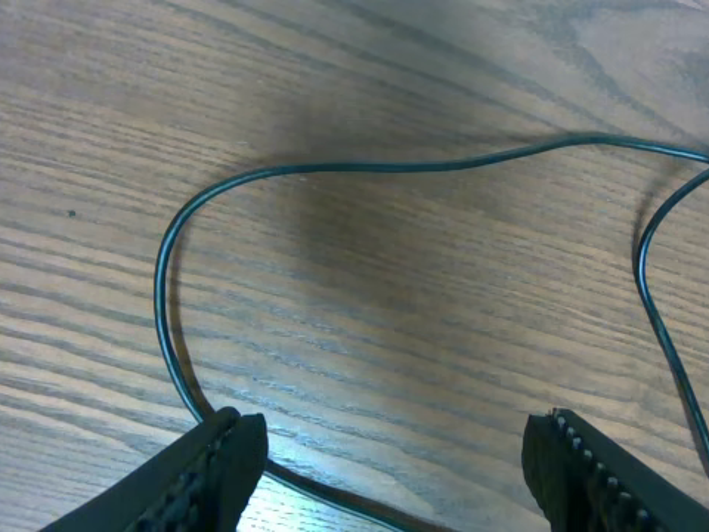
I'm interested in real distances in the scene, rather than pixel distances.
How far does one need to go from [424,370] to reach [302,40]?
0.169 m

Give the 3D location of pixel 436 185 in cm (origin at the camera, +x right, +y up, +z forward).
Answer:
(4.0, 3.9, 23.2)

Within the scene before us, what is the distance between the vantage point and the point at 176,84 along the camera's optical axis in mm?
231

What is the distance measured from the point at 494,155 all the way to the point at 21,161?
0.214 metres

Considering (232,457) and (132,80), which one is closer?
(232,457)

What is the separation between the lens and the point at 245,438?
10.1cm

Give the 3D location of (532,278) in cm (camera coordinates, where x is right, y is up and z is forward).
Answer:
(8.8, -0.6, 23.0)

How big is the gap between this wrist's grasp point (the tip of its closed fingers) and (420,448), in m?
0.138

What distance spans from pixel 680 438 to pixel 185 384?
241 mm

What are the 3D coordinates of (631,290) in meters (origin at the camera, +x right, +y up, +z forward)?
(0.141, -0.012, 0.232)

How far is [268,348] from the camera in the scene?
0.729 feet

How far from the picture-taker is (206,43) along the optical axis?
0.764ft

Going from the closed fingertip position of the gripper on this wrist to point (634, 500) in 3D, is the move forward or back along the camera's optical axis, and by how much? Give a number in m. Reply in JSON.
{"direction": "back", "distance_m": 0.034}

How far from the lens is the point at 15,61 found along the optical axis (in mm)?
228

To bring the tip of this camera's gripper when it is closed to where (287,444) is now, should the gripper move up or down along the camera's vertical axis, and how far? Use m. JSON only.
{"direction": "down", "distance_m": 0.046}

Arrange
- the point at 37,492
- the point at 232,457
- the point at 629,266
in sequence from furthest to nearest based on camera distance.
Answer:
the point at 629,266 → the point at 37,492 → the point at 232,457

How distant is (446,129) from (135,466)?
0.210 meters

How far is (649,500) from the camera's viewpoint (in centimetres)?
5.9

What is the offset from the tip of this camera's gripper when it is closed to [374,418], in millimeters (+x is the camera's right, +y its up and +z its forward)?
(2, -37, 127)

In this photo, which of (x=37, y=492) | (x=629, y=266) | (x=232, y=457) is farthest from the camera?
(x=629, y=266)

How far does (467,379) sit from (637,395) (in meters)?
0.089

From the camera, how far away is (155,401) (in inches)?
8.59

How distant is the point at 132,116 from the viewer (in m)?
0.228

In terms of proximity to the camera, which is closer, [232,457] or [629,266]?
[232,457]

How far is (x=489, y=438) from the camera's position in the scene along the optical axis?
0.223 metres

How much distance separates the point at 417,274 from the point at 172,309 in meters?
0.112

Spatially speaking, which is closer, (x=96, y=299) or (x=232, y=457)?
(x=232, y=457)
